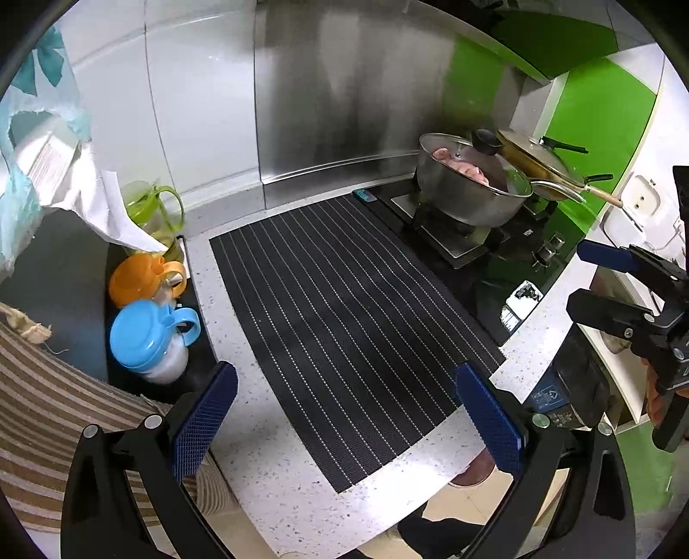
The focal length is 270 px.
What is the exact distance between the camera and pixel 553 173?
0.47 metres

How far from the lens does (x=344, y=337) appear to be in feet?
1.12

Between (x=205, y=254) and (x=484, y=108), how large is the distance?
83.0cm

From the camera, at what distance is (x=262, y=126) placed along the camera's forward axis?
374mm

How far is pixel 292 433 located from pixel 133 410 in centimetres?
17.3

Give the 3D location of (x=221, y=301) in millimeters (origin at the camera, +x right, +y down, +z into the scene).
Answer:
(-182, 15, 356)

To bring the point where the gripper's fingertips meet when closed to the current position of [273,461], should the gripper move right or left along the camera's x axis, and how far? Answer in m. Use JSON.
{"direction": "left", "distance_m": 0.080}

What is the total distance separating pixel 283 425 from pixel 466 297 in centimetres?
33.0

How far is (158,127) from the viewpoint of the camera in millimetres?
273

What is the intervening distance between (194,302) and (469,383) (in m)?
0.37

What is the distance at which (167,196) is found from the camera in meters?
0.36

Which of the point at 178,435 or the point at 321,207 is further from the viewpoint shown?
the point at 321,207

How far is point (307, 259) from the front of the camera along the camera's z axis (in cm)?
41.9

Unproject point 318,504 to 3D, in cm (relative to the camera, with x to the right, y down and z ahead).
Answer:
(-2.9, 23.0, 21.5)

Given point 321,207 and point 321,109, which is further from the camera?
point 321,207

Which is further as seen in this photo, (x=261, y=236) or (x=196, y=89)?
(x=261, y=236)

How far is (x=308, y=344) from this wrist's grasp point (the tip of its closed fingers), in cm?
20.9

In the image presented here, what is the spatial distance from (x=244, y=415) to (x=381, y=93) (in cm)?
59.9

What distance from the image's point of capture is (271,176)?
0.46 metres

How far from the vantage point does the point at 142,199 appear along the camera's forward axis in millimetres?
270

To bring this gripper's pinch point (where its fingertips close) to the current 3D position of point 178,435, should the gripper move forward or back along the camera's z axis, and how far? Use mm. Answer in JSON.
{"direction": "back", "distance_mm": 74}

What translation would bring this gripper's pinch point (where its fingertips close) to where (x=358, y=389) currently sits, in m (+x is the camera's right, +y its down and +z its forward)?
(0.015, 0.084, 0.171)

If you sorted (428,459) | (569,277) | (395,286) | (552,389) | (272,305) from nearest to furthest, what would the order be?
(428,459) < (272,305) < (395,286) < (569,277) < (552,389)

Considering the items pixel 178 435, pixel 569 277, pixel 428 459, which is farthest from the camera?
pixel 569 277

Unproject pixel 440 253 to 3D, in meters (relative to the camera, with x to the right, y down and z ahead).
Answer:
(0.169, -0.067, 0.450)

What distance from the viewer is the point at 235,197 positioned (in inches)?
17.00

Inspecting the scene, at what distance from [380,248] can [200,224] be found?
332mm
